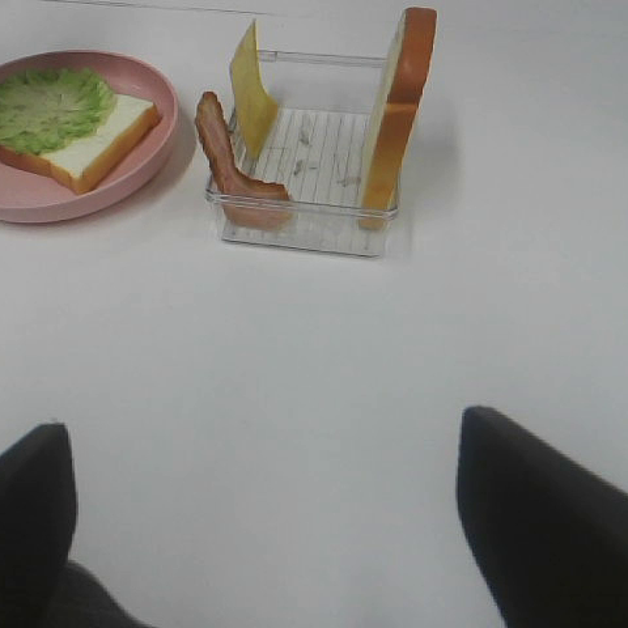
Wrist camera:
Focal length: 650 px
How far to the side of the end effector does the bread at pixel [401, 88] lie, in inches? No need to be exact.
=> Right: 4 inches
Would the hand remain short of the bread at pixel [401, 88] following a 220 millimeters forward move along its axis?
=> Yes
